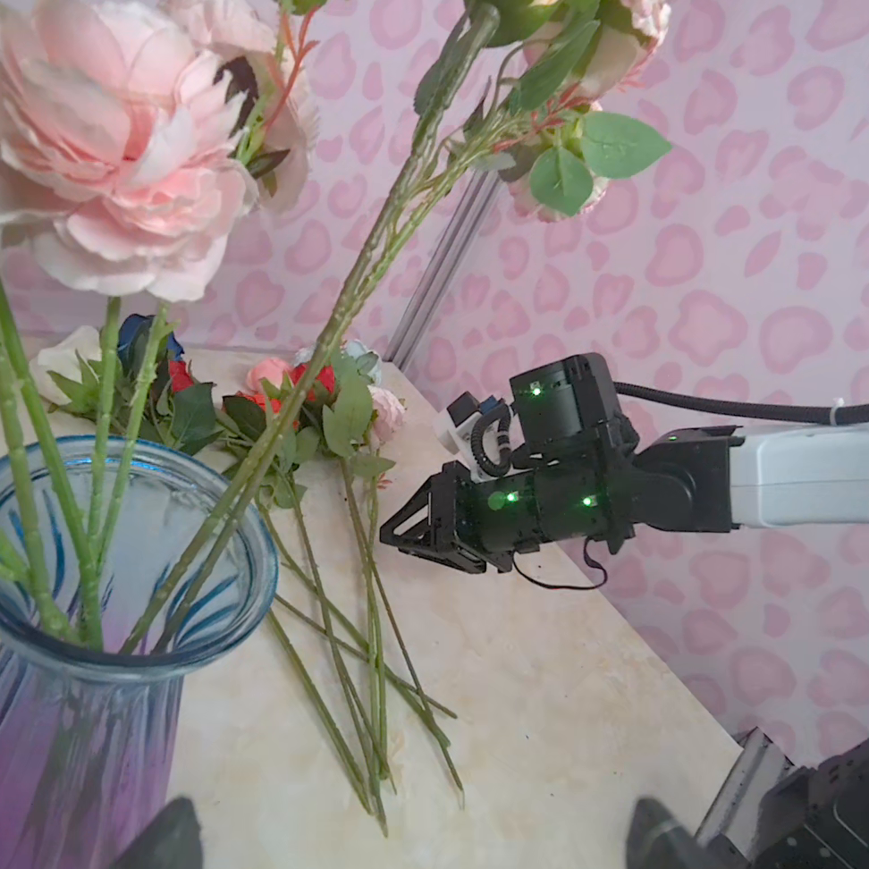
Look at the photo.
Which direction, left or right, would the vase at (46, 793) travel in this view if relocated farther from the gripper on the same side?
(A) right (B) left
(B) left
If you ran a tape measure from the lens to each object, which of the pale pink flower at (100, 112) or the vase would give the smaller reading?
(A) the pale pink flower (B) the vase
(A) the pale pink flower
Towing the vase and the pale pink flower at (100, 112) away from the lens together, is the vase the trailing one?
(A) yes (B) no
(B) no
